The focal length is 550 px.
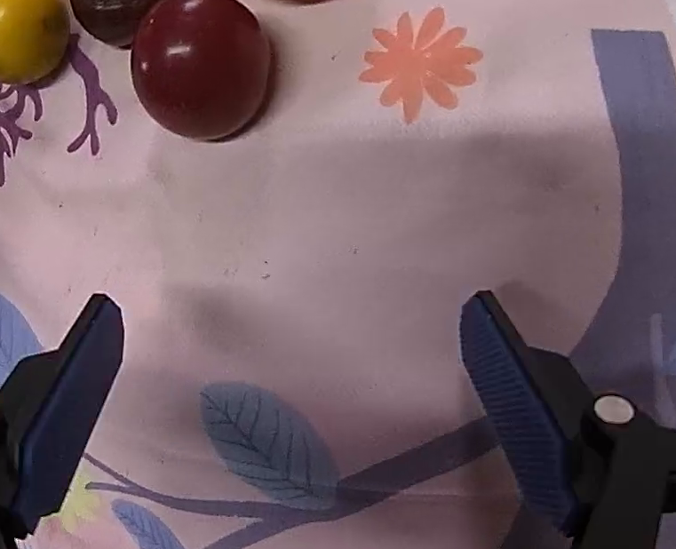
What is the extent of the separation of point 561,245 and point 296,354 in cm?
7.3

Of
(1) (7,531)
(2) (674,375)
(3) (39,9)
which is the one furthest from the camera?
(3) (39,9)

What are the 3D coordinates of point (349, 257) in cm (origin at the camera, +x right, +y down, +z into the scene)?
(0.3, -0.4, 14.1)

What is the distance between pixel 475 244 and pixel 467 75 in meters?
0.045

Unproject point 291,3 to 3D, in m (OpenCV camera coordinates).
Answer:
(-0.013, -0.081, 0.149)

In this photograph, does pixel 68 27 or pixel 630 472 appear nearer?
pixel 630 472

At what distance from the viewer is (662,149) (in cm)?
12.3

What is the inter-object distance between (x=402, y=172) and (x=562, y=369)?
6.9cm

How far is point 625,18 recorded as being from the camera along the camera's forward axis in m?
0.125

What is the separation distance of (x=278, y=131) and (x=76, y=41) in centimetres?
9.1

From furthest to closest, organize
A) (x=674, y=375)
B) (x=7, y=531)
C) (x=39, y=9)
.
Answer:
(x=39, y=9), (x=674, y=375), (x=7, y=531)

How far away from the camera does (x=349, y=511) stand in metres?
0.136

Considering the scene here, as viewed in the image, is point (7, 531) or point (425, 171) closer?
point (7, 531)

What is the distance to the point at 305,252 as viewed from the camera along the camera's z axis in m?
0.144

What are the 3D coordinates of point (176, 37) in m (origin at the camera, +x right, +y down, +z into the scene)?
(-0.040, -0.058, 0.123)

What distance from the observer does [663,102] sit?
123 mm

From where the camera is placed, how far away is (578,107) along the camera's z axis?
129 millimetres

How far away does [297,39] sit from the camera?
148mm

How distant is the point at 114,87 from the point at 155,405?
0.103 metres

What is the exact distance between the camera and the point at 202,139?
0.150m

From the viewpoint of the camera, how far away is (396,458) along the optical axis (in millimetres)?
134

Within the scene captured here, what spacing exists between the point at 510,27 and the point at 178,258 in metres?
0.114

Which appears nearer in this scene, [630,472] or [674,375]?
[630,472]
